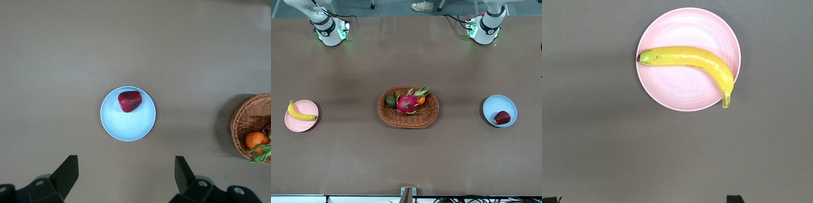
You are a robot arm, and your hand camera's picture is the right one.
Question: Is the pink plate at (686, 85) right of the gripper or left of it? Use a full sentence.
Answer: The pink plate at (686, 85) is positioned to the gripper's right.

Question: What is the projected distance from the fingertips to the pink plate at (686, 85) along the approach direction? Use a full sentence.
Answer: The remaining forward travel before the fingers are even with the pink plate at (686, 85) is 0.410 m.

